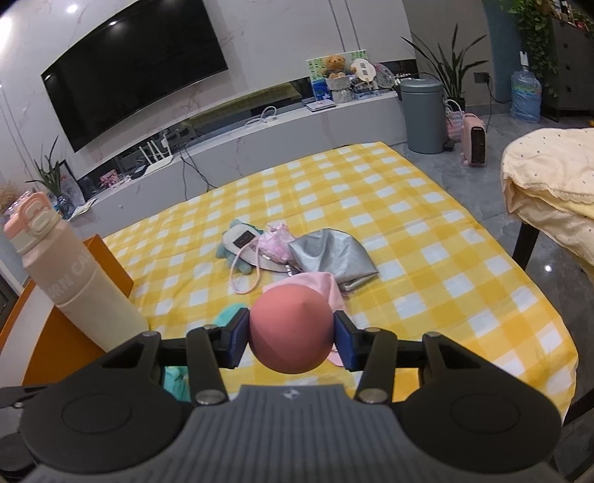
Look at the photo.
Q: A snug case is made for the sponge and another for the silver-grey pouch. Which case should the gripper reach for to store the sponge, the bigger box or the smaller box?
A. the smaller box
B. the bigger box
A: A
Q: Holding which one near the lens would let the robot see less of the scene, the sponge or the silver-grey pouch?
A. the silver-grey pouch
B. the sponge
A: A
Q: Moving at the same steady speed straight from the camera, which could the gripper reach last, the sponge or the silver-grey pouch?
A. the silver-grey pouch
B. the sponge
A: A
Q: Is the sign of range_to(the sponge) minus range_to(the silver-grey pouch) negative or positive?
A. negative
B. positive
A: A
